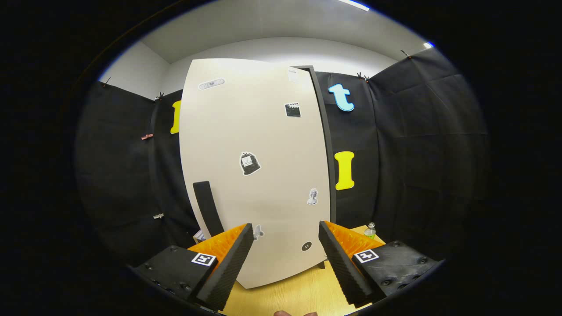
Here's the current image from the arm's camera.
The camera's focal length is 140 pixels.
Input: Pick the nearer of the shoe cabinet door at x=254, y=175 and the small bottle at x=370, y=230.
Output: The shoe cabinet door.
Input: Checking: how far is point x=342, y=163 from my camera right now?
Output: 101.2 centimeters.
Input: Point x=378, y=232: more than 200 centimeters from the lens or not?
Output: No.
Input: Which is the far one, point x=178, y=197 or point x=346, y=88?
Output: Point x=346, y=88.
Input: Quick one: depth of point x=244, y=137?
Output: 28.8 centimeters.
